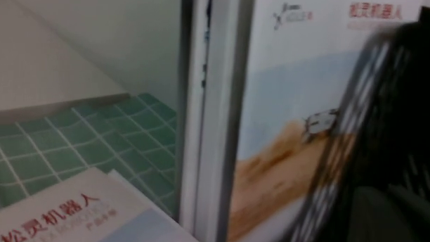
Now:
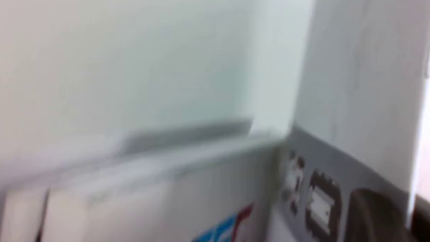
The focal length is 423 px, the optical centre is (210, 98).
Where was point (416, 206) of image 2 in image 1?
on the gripper
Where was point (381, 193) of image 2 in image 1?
on the gripper
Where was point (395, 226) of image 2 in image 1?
on the gripper
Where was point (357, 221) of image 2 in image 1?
on the gripper
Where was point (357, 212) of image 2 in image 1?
on the gripper
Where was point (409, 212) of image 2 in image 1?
on the gripper
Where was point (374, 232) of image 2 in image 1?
on the gripper
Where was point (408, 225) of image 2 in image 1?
on the gripper
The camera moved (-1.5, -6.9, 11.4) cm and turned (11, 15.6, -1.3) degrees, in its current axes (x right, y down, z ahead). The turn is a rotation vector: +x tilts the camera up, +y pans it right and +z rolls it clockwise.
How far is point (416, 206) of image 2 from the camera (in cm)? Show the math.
Match in image 1: it moves with the camera, so can't triangulate
Depth by eye ≈ 9.8 cm
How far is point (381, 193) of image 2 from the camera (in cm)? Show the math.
Match in image 1: it moves with the camera, so can't triangulate
Depth by eye ≈ 10.8 cm
